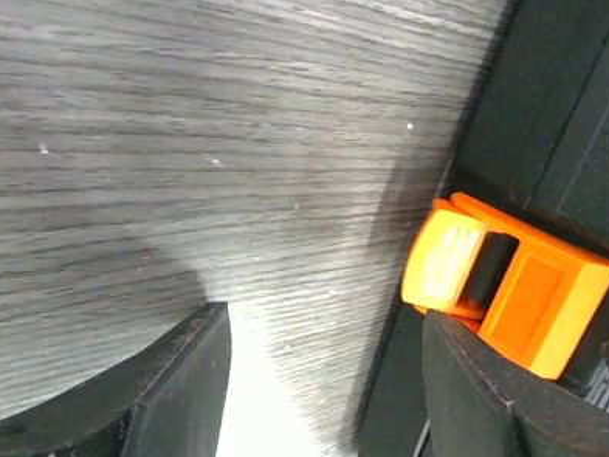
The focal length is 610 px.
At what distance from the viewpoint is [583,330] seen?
160mm

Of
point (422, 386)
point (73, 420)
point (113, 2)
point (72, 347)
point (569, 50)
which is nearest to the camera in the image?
point (73, 420)

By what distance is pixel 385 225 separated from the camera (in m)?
0.182

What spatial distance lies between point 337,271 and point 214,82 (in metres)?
0.074

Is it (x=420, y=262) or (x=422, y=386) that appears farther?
(x=422, y=386)

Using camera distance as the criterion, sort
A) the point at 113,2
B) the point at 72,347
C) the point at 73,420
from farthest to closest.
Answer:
the point at 72,347 > the point at 113,2 > the point at 73,420

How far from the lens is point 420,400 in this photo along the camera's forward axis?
0.200 m

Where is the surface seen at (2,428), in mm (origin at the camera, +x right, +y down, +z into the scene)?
(-38, 25, 76)

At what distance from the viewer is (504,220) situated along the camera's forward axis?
160mm

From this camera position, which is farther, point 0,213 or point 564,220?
point 564,220

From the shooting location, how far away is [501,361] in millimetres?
105

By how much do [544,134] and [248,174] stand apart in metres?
0.078

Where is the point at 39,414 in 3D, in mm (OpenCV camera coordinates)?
(-36, 25, 82)

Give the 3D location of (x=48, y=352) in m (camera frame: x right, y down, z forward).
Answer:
(-0.053, 0.026, 0.128)

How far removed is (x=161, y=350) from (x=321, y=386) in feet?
0.336

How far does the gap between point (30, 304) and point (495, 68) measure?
0.434 feet

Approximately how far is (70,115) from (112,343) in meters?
0.054

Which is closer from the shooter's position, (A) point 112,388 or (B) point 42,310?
(A) point 112,388

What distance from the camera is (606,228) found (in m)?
0.146

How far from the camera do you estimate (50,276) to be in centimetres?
11.9

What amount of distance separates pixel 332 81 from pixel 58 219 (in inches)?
2.63

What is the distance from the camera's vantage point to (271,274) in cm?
16.0

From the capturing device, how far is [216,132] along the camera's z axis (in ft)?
0.420
